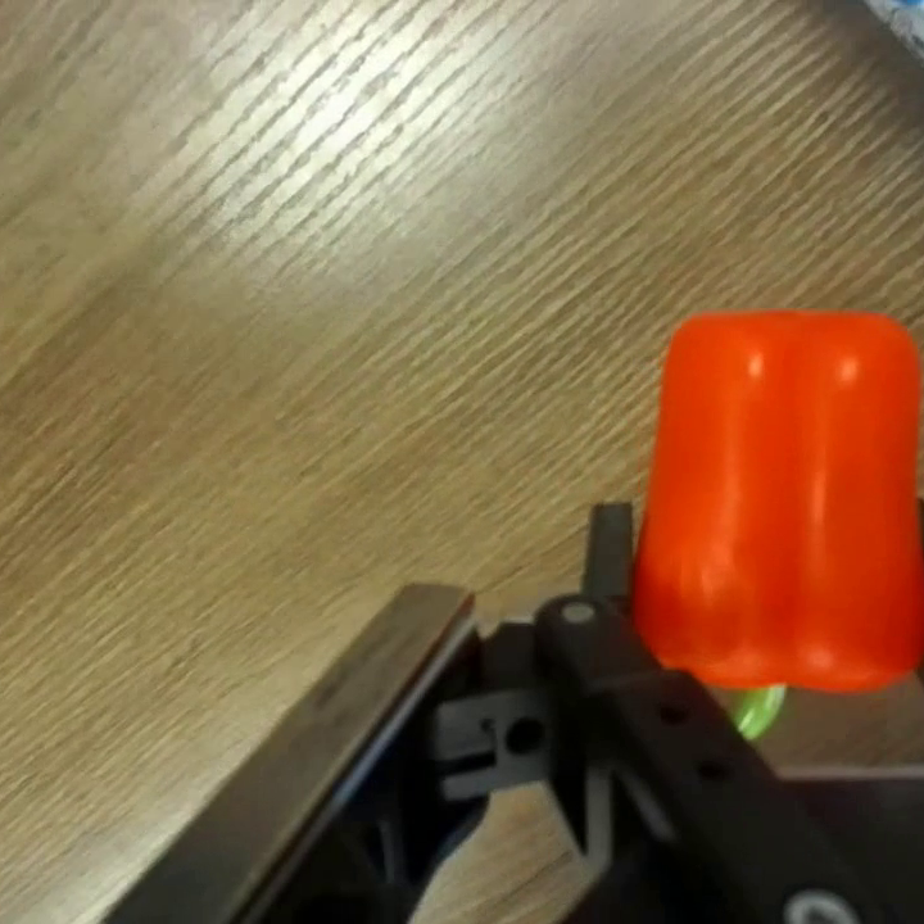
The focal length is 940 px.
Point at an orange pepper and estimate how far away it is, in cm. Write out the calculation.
Position in the image: (786, 501)
Endpoints: (782, 311), (782, 688)
Size in the image = 688 - 311 = 377 px
Physical size ≈ 5.9 cm
Depth = focal length * physical size / size in the image = 940 * 5.9 / 377 = 14.7 cm
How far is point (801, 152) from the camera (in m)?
0.215
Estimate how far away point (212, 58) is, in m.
0.220
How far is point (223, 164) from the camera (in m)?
0.227
